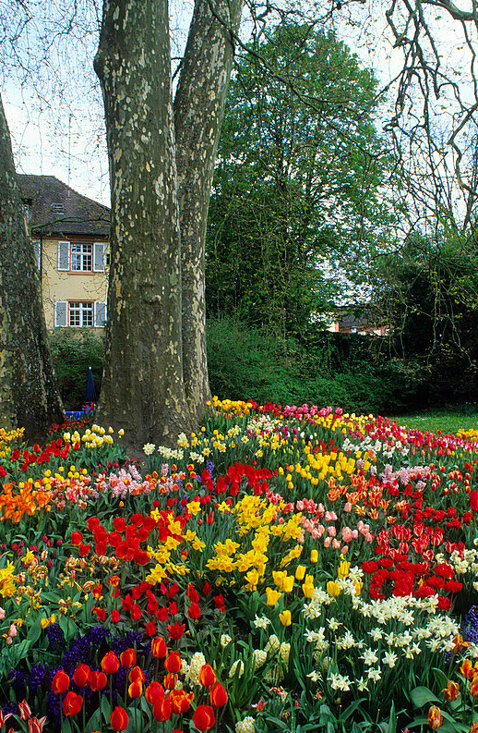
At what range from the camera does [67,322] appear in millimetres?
30084

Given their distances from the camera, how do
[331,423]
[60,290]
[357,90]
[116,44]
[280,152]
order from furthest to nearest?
[60,290], [357,90], [280,152], [331,423], [116,44]

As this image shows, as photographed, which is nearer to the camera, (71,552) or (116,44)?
(71,552)

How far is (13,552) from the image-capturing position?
8.89ft

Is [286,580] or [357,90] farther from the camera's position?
[357,90]

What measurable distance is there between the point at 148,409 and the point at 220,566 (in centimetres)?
264

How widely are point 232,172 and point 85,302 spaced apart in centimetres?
2030

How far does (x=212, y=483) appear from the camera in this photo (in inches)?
140

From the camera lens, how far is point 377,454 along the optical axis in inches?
189

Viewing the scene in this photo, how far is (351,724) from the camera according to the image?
1.74 m

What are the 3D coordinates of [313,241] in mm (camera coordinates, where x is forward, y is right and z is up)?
(18198, 2253, 3751)

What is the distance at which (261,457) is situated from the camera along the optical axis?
4.45m

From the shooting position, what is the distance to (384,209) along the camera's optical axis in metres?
7.99

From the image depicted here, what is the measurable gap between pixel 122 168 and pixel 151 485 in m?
2.74

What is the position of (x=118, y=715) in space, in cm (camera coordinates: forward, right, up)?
(140, -29, -84)

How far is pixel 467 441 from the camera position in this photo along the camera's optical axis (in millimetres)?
6015

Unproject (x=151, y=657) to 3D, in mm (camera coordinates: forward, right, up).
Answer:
(1979, -296, -988)

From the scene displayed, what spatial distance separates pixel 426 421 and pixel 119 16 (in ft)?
33.5

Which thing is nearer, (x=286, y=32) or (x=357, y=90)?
(x=286, y=32)

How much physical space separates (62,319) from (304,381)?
56.9ft

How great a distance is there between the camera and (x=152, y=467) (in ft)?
13.6

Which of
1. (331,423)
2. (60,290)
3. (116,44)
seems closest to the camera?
(116,44)

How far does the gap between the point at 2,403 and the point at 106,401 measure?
1.19 meters
